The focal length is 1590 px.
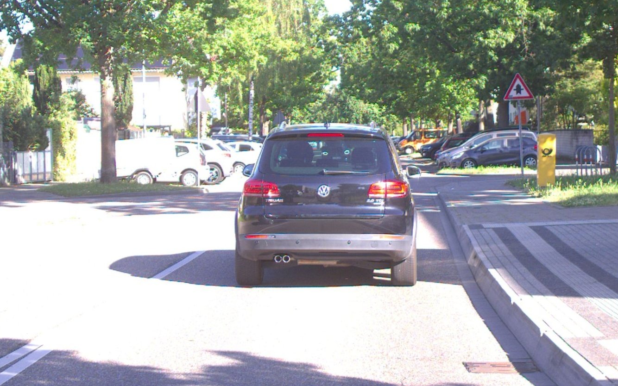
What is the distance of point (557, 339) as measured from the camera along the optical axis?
11.1 metres

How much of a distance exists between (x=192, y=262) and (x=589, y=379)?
394 inches

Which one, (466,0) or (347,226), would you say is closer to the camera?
(347,226)

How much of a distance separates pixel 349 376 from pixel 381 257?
481 centimetres

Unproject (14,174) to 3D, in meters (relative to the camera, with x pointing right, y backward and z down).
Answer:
(-9.05, -48.76, -0.57)

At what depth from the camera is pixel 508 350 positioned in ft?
38.7

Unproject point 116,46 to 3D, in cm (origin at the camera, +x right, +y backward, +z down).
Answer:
(-549, -4531, -417)

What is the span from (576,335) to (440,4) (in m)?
59.8

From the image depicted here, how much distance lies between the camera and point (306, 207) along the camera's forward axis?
15.0m

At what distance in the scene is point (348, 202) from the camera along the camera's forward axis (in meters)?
15.1

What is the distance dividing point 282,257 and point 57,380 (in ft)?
17.4

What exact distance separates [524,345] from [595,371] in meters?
2.40

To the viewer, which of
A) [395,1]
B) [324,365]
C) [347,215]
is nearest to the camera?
[324,365]

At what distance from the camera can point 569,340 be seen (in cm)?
1092

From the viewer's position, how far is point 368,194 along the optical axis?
1507cm

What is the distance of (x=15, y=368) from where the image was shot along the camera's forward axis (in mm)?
10550

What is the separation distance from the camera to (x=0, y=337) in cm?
1217

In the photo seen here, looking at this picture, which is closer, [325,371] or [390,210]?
[325,371]

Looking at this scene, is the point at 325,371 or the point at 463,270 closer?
the point at 325,371

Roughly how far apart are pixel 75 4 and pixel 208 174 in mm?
10498

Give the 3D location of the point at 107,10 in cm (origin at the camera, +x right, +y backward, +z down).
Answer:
(-550, -4316, -494)

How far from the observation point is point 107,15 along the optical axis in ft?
143

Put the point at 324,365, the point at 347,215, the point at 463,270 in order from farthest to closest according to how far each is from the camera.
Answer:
the point at 463,270 → the point at 347,215 → the point at 324,365
